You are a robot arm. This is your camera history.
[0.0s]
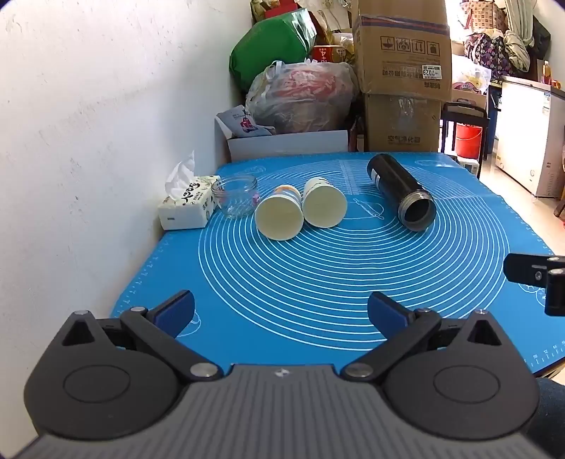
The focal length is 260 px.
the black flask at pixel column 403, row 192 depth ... 354 mm.
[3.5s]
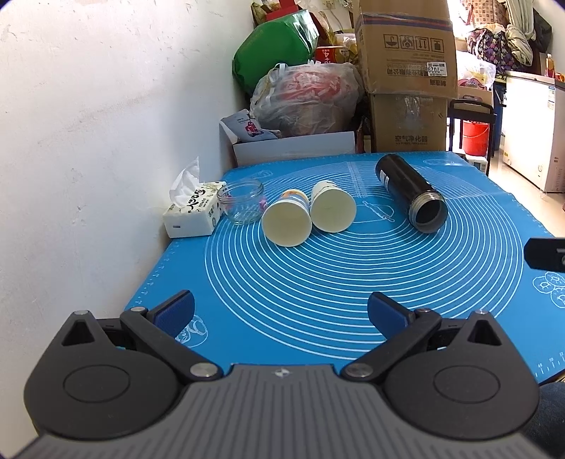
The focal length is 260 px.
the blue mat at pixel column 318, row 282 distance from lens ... 304 mm.
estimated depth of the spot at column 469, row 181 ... 462 mm.
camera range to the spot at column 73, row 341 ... 66 mm.
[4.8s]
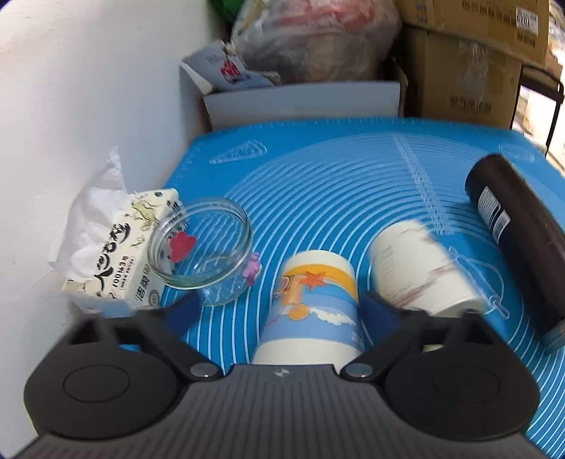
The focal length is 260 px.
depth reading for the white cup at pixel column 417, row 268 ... 130 mm.
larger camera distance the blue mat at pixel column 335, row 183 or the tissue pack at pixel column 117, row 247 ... The blue mat.
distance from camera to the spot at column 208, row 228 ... 221 mm.
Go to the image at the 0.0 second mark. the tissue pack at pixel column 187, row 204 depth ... 419 mm.
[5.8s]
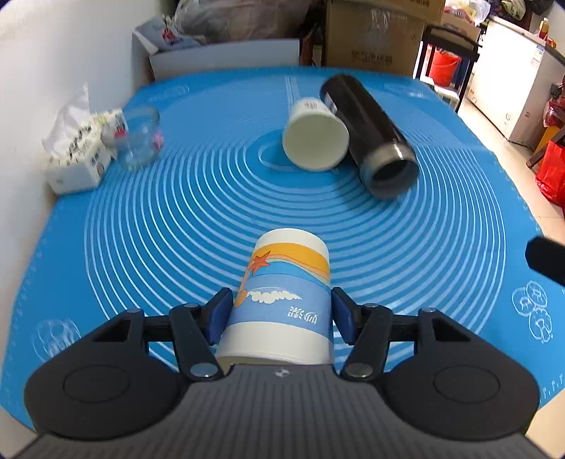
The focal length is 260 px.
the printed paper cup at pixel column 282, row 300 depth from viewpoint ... 112 mm.
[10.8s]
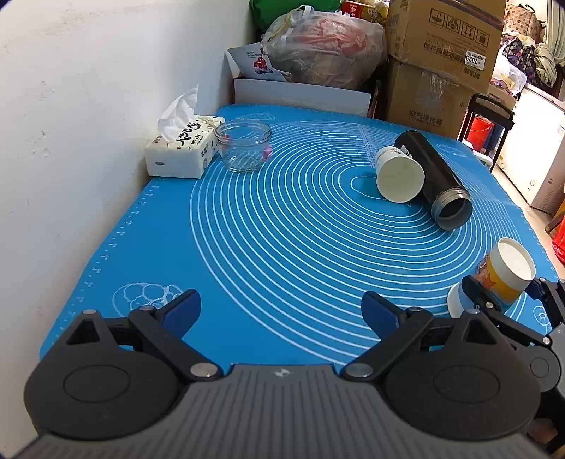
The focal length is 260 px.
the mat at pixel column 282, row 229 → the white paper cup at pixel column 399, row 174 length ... 170 mm.
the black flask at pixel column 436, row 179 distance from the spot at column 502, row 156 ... 2177 mm.
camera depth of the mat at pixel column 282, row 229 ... 290 mm.
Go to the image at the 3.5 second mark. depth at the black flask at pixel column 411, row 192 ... 343 mm.
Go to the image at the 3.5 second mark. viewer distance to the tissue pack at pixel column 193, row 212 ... 414 mm.
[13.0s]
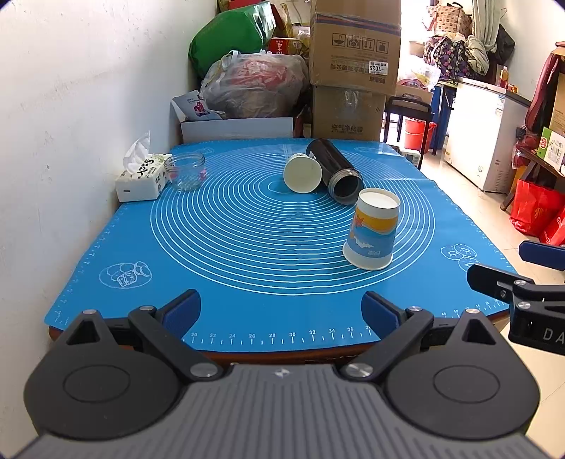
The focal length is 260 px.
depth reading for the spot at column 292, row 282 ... 296 mm.
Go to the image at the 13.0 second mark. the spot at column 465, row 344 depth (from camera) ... 60 mm.
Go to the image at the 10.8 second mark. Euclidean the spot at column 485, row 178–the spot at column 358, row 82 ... 401 mm.
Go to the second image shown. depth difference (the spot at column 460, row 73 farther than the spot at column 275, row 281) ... 306 mm.
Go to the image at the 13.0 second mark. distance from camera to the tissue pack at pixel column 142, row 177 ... 425 mm.
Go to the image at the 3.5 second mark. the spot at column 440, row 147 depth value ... 676 mm.
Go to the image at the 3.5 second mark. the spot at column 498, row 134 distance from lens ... 1678 mm.
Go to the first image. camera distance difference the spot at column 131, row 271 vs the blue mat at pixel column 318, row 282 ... 62 mm.
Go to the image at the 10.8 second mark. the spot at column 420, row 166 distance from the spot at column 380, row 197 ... 80 mm.
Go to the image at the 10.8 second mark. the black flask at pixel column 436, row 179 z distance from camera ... 301 mm.
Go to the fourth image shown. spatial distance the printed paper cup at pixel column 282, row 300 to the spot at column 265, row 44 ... 548 mm.
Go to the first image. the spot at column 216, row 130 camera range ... 708 mm.
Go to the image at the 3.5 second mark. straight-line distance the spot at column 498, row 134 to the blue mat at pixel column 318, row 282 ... 2533 mm.
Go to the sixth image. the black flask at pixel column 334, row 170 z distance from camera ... 428 mm.
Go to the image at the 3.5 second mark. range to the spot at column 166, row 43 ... 416 mm.
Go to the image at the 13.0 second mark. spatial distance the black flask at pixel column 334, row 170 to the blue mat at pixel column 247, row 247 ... 199 mm.
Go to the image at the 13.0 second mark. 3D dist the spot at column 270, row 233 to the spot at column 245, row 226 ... 42 mm.
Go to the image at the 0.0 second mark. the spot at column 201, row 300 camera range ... 299 mm.
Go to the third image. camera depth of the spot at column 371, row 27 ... 359 mm.
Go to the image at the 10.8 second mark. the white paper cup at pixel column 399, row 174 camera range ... 317 mm.
